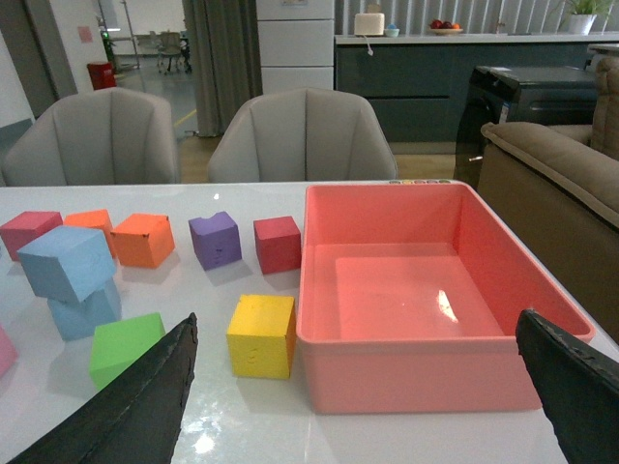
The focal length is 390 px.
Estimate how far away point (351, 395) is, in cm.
35.1
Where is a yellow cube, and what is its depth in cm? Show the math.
Position in the image: (261, 335)
Edges: (259, 376), (262, 295)
Apparent span = √((262 - 259)² + (376 - 295)²) = 81 px
True span ≈ 8.5 cm
Depth = focal length × true span / apparent span = 390 × 8.5 / 81 = 40.9 cm
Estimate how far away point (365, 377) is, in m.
0.34
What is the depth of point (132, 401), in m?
0.07
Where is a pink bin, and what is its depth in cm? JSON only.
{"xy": [418, 280], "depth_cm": 54.9}
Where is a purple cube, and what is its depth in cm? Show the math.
Position in the image: (216, 239)
Edges: (210, 217), (223, 265)
Apparent span = √((223 - 210)² + (265 - 217)²) = 50 px
True span ≈ 7.5 cm
Depth = focal length × true span / apparent span = 390 × 7.5 / 50 = 58.5 cm
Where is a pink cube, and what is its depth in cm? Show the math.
Position in the image: (278, 234)
Edges: (275, 217), (282, 271)
Apparent span = √((282 - 275)² + (271 - 217)²) = 54 px
True span ≈ 8.1 cm
Depth = focal length × true span / apparent span = 390 × 8.1 / 54 = 58.5 cm
